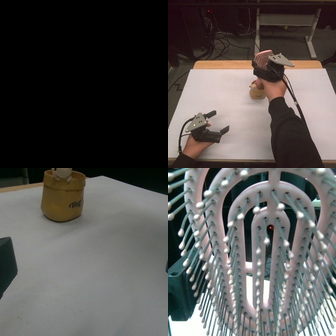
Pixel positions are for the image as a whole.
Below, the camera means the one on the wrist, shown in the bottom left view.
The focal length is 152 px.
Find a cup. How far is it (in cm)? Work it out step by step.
Location: (63, 197)
Edges: (42, 193), (83, 196)
Size in pixels = sqrt((83 - 42)^2 + (196 - 193)^2) = 41 px
Actual size ≈ 7.4 cm
Distance from the camera = focal length * actual size / size in pixels = 152 * 7.4 / 41 = 27.4 cm
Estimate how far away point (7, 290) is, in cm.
16.0
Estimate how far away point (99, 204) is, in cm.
39.0
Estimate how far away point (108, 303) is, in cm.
16.1
